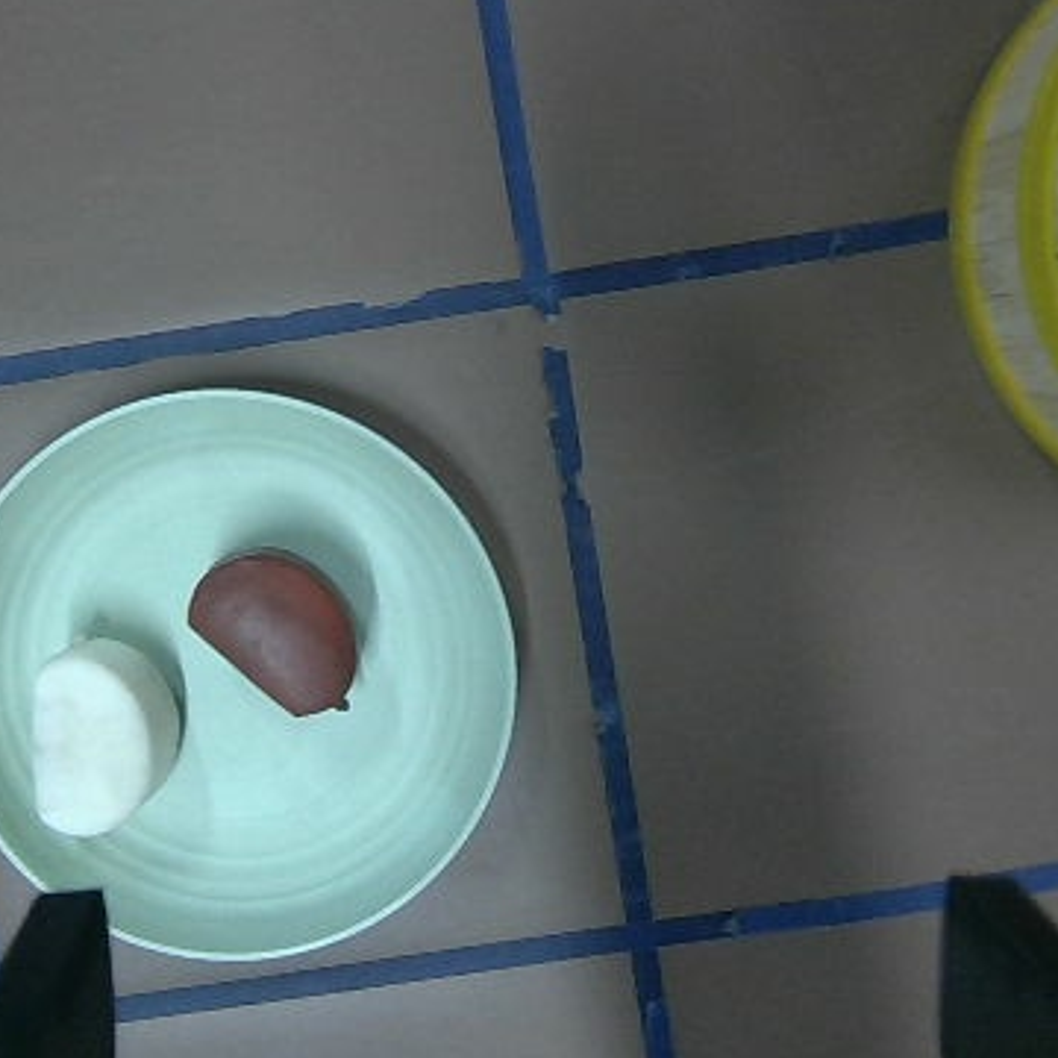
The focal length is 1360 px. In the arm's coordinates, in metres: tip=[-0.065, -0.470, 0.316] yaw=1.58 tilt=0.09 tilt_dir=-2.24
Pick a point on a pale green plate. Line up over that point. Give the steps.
Pale green plate: at (295, 827)
Spot straight below the gripper: (519, 544)
Gap right in the image ≈ -0.083 m
Gap up in the image ≈ -0.102 m
Image right, in the arm's axes = (cos(yaw), sin(yaw)) = (cos(1.58), sin(1.58)) = (-0.009, 1.000)
Image up, in the arm's axes = (-sin(yaw), cos(yaw)) = (-1.000, -0.009)
Move = gap right * image right + gap up * image up = -0.083 * (-0.009, 1.000) + (-0.102) * (-1.000, -0.009) = (0.103, -0.082) m
New position = tip + move = (-0.065, -0.470) + (0.103, -0.082) = (0.038, -0.552) m
Length of the move = sqrt(0.103^2 + (-0.082)^2) = 0.132 m
Lined up before the move (within 0.02 m)? 0.132 >= 0.02, so no
